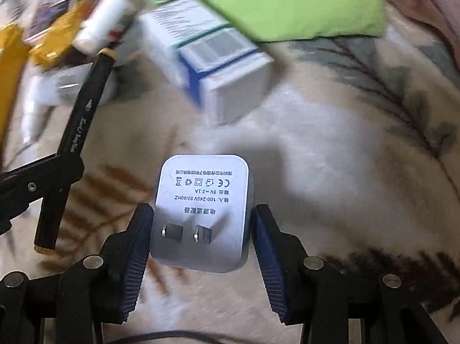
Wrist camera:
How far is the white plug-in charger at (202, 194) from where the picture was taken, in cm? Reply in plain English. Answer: Relative to the camera, the white plug-in charger at (202, 194) sits at a depth of 11.2 centimetres.
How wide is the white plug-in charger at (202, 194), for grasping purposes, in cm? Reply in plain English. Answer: The span of the white plug-in charger at (202, 194) from edge to edge is 4.2 centimetres.
